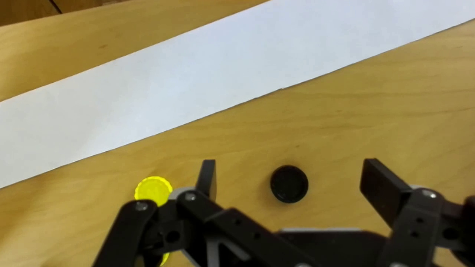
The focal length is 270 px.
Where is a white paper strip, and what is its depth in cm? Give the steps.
Position in the image: (208, 74)
Endpoints: (212, 23), (240, 103)
Size in the image = √((240 − 212)² + (103 − 23)²) = 85 px
Real size ≈ 7.4 cm
Distance from the camera = focal length × real size ÷ size in the image = 270 × 7.4 ÷ 85 = 23.5 cm
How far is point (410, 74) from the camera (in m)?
0.23
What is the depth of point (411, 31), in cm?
22.7
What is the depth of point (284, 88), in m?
0.23
